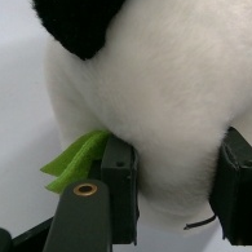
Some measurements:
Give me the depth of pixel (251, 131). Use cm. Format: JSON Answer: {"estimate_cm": 10.4}
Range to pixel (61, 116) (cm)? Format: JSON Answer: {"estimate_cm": 11.2}
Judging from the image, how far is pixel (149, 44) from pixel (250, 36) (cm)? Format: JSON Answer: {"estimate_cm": 3.7}
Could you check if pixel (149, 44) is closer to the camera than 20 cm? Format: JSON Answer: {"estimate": true}
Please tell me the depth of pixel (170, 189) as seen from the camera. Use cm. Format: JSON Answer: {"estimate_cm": 9.2}
